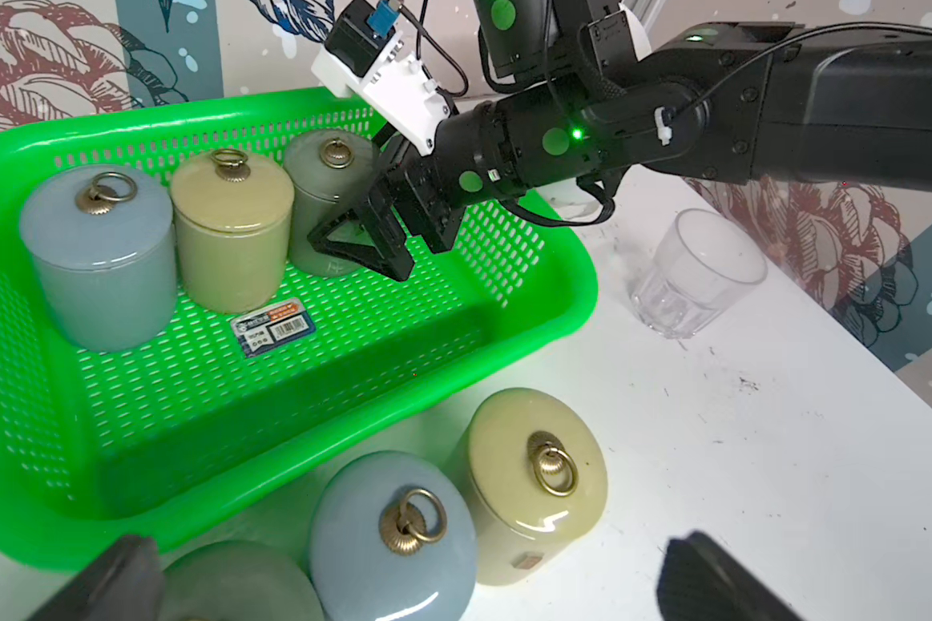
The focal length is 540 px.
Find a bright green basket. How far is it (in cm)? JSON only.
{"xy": [143, 441], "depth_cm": 32.9}
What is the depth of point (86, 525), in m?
0.213
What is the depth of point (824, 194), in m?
0.645
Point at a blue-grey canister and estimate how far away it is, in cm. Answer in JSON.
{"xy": [94, 223], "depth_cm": 30.7}
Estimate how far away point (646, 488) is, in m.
0.396
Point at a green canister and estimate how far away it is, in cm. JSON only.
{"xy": [329, 160], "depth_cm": 39.1}
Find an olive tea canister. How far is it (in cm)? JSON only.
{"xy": [233, 190], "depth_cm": 35.0}
